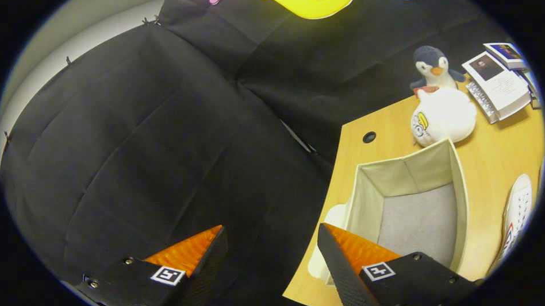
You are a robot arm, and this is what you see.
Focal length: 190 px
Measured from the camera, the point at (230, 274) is 590mm away.
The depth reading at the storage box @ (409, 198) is 336mm.
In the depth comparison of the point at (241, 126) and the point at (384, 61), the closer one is the point at (384, 61).
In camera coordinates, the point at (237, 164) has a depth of 766mm.
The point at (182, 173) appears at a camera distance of 620mm.
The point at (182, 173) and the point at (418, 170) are 690mm apart.
